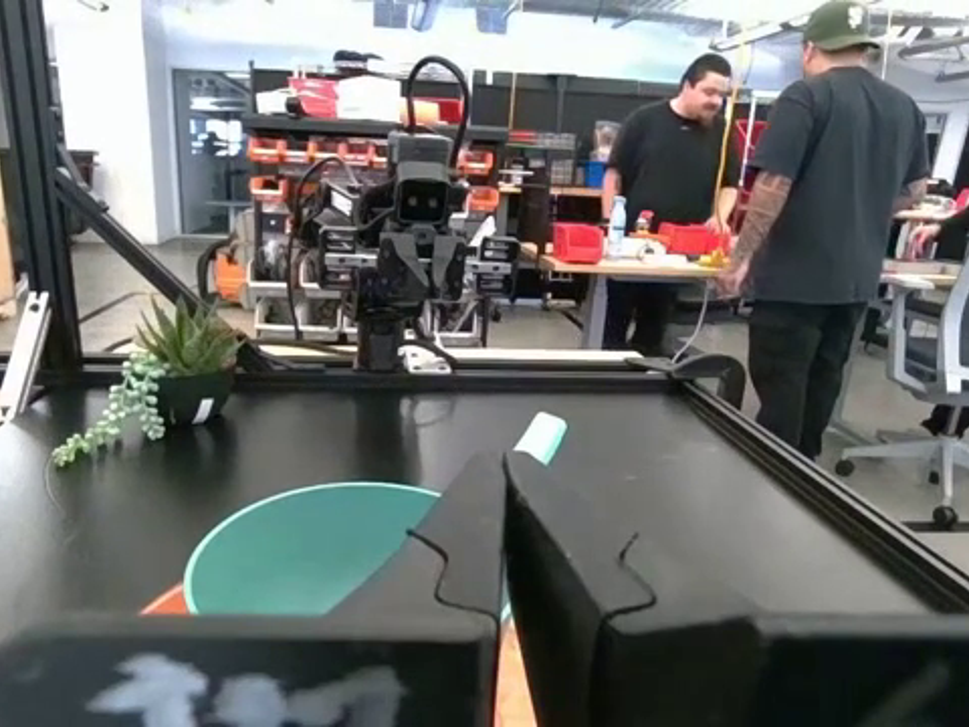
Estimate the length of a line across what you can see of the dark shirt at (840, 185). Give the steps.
Actual size ≈ 61.4 cm
Endpoints: (840, 69), (840, 303)
Size in pixels = 303 - 69 = 234 px
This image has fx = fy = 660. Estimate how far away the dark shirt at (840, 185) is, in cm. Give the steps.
Depth = focal length · actual size / size in pixels = 660 · 61.4 / 234 = 173.2 cm
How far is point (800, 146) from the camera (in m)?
1.696
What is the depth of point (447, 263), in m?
0.579
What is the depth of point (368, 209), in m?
0.666
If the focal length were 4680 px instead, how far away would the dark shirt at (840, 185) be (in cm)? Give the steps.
Depth = focal length · actual size / size in pixels = 4680 · 61.4 / 234 = 1228.0 cm
